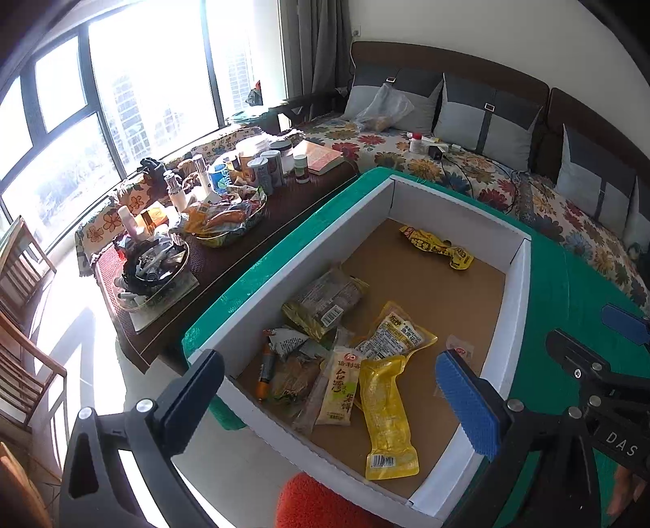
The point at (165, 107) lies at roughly 183.7 cm from the camera.
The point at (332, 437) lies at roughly 27.0 cm from the camera.
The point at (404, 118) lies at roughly 113.1 cm from the camera.
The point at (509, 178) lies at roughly 86.8 cm from the camera.
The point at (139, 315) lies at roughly 46.1 cm from the camera.
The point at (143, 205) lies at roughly 82.2 cm from the camera.
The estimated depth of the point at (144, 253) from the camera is 51.4 cm.
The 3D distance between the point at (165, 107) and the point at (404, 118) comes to 255.5 cm.
